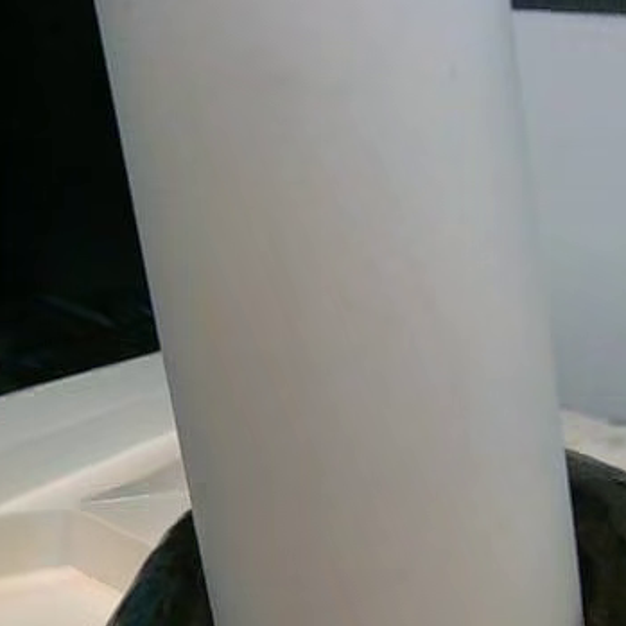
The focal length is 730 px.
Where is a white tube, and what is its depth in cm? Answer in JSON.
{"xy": [323, 146], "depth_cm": 5.6}
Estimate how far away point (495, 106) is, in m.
0.060
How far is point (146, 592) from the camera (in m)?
0.067
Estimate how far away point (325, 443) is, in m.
0.058
